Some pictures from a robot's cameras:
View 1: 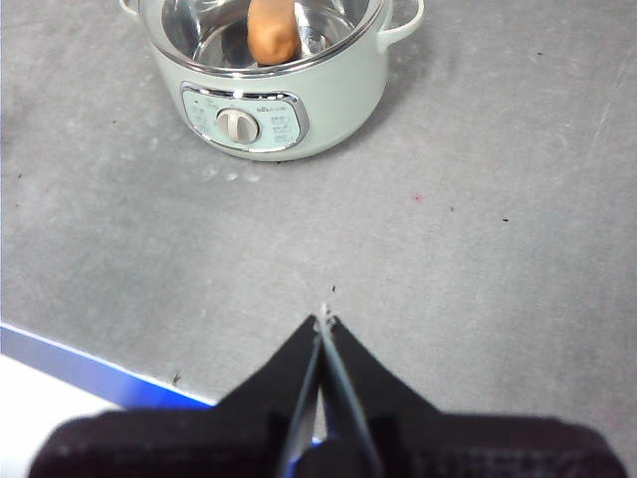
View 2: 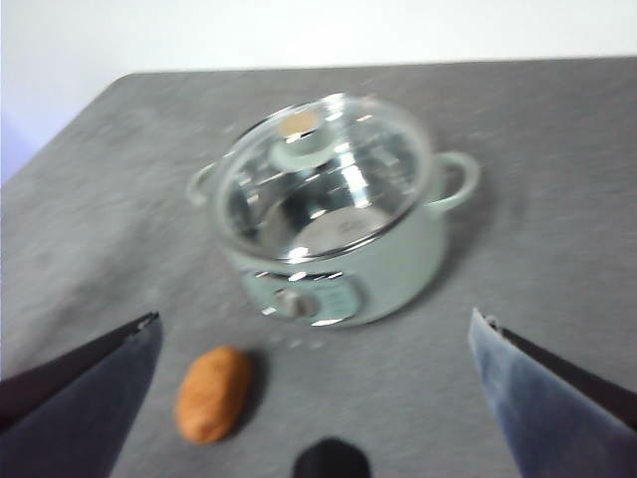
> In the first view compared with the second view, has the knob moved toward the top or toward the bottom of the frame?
Toward the top
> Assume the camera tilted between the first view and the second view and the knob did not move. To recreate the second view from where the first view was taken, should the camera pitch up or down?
Up
